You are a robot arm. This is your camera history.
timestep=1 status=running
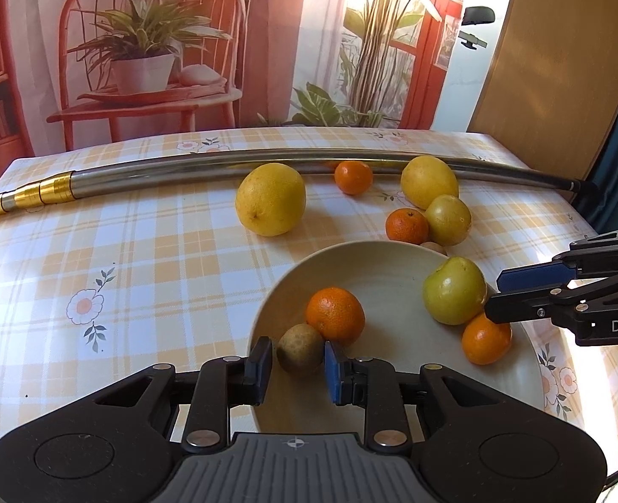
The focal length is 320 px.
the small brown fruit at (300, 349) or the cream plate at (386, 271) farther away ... The cream plate.
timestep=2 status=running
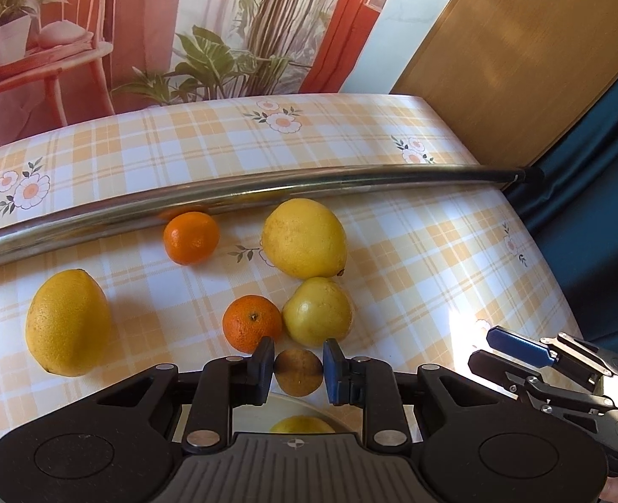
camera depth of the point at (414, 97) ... 50.5 cm.
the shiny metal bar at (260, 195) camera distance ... 24.2 cm.
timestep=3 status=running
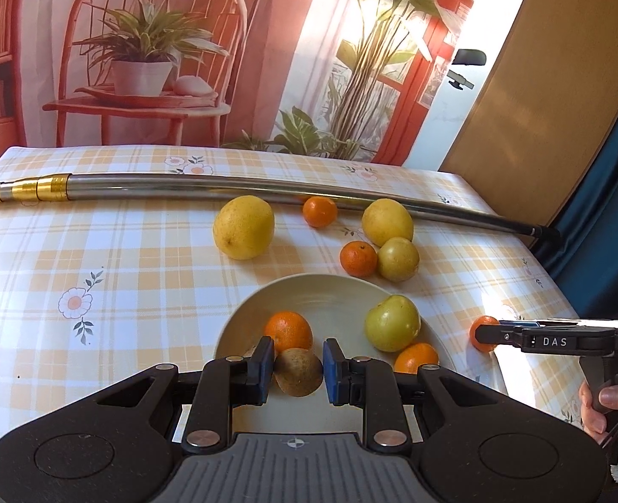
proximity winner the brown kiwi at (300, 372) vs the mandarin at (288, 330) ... The brown kiwi.
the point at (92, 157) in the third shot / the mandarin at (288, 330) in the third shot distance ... 35.7 cm.
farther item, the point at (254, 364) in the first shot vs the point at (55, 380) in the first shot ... The point at (55, 380) in the first shot.
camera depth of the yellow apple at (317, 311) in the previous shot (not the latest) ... 19.1 cm.
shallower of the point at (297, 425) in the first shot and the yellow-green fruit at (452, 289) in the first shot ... The point at (297, 425) in the first shot.
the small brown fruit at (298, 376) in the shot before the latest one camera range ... 13.7 cm.
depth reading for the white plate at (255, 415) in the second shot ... 16.4 cm.
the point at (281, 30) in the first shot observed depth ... 54.8 cm.
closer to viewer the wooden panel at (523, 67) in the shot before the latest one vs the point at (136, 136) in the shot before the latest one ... The point at (136, 136) in the shot before the latest one.
